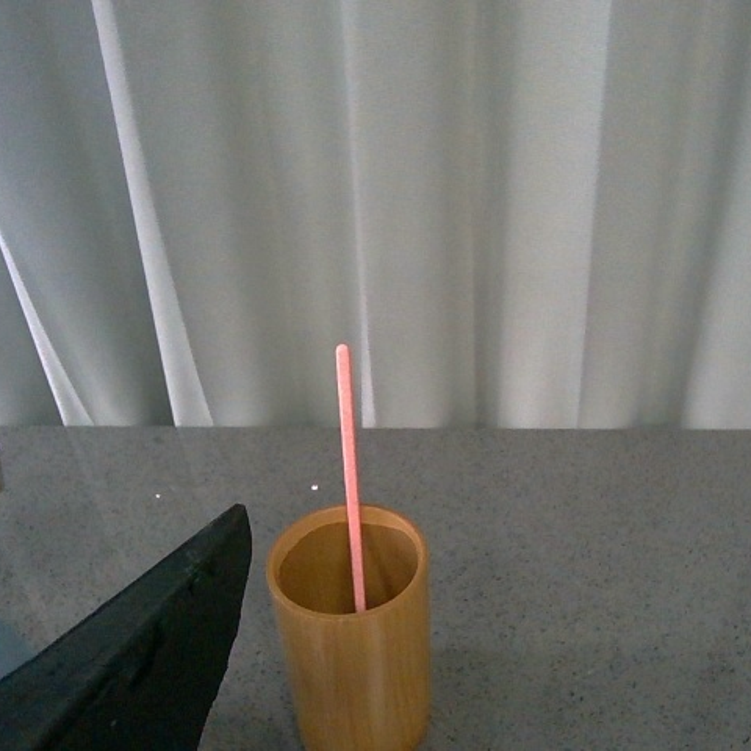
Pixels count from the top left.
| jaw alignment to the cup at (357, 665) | 49 mm left, 195 mm down |
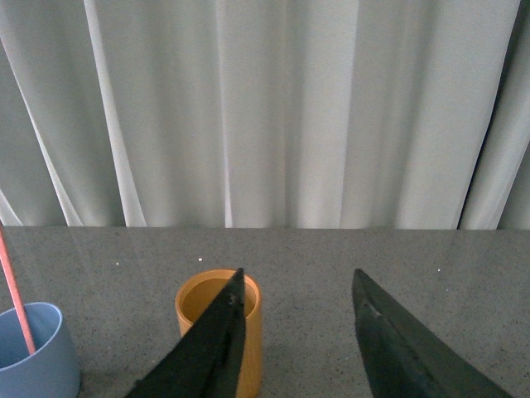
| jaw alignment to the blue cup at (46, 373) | 211 mm left, 218 mm down |
